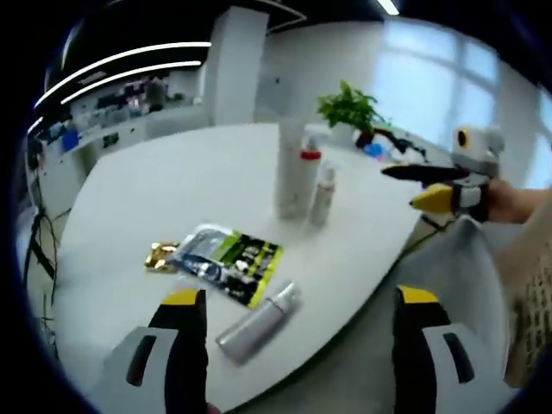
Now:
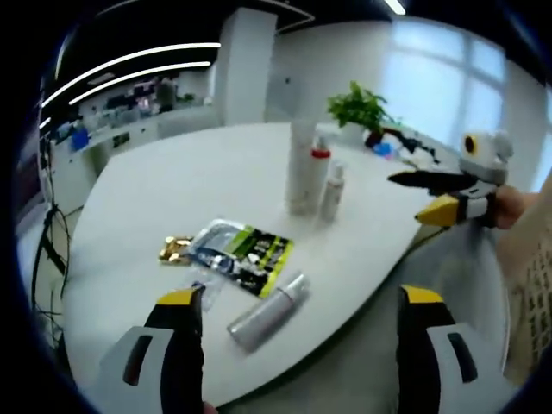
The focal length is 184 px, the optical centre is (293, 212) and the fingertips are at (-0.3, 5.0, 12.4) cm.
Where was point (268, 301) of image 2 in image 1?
[258, 311]
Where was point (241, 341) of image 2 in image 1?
[230, 353]
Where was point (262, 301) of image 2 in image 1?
[251, 312]
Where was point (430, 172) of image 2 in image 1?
[423, 166]
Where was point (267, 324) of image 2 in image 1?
[257, 336]
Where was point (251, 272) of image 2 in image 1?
[239, 280]
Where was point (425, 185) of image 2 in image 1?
[418, 178]
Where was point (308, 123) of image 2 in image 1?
[298, 123]
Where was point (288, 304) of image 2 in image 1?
[278, 315]
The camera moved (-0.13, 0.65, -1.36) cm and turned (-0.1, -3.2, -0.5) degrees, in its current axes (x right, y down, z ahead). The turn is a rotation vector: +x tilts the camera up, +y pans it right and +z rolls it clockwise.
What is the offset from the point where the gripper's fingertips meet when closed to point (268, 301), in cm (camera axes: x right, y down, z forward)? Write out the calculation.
Same point in image 1: (258, 311)
Lens distortion: too large to triangulate
Estimated depth: about 19.2 cm
Right of the camera: about -2.8 cm
Down from the camera: about 10.2 cm
Offset = (right, down, depth) - fingertips = (-2.8, 10.2, 19.2) - (-0.3, 5.0, 12.4) = (-2.5, 5.2, 6.8) cm
Between the fingers? no
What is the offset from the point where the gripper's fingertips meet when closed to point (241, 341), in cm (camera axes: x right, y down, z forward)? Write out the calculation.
Same point in image 1: (230, 353)
Lens distortion: too large to triangulate
Estimated depth: about 15.4 cm
Right of the camera: about -5.5 cm
Down from the camera: about 13.7 cm
Offset = (right, down, depth) - fingertips = (-5.5, 13.7, 15.4) - (-0.3, 5.0, 12.4) = (-5.2, 8.7, 3.0) cm
Between the fingers? no
